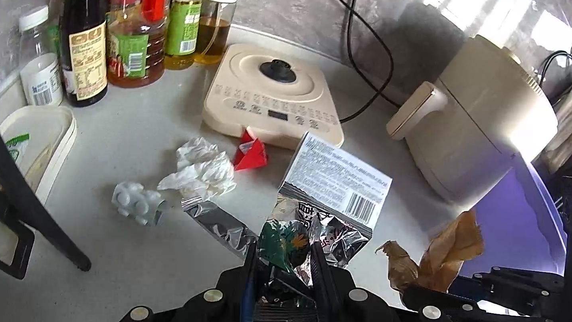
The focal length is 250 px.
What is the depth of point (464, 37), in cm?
31.3
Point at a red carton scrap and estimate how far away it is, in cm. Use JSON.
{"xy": [250, 154], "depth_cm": 22.9}
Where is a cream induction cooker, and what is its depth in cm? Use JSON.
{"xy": [276, 100], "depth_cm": 28.8}
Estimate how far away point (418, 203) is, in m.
0.316
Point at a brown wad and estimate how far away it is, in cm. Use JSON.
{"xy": [439, 251], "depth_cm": 12.2}
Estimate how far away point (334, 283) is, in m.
0.089
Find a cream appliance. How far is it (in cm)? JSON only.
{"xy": [483, 119], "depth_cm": 24.3}
